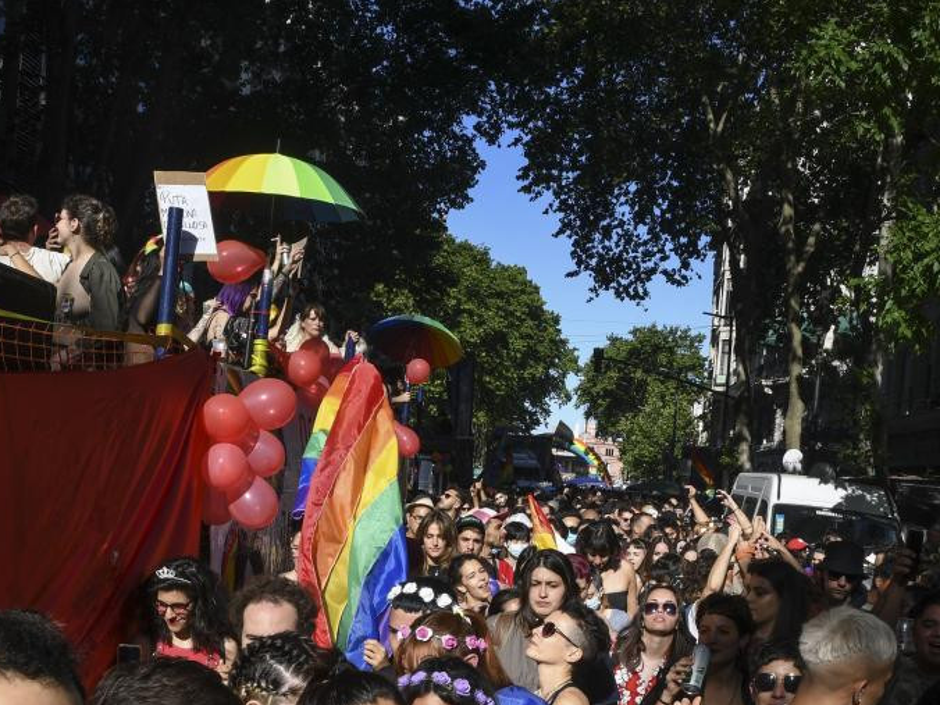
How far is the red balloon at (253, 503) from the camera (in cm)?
755.1
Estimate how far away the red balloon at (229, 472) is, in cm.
700.8
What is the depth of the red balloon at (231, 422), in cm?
697.7
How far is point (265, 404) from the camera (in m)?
7.383
